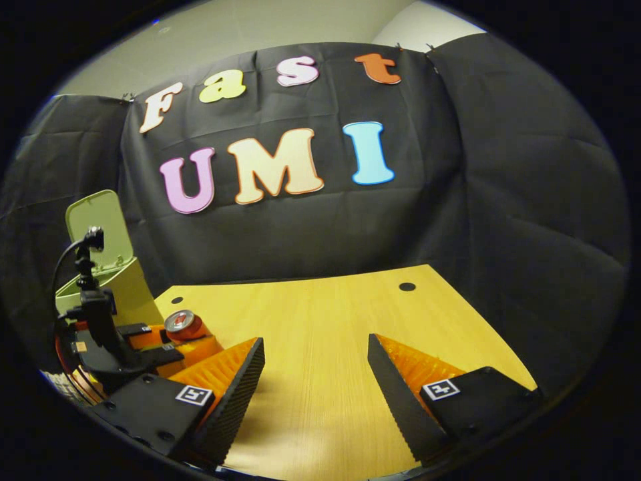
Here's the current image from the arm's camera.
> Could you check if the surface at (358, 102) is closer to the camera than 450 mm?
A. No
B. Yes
A
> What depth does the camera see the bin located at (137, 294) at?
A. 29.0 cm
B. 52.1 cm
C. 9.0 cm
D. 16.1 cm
A
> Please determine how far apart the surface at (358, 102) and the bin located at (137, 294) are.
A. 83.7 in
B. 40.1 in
B
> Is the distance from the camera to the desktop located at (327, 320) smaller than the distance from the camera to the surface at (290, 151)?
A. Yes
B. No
A
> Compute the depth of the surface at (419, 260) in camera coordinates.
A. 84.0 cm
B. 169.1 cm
A
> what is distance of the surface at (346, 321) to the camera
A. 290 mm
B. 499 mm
B
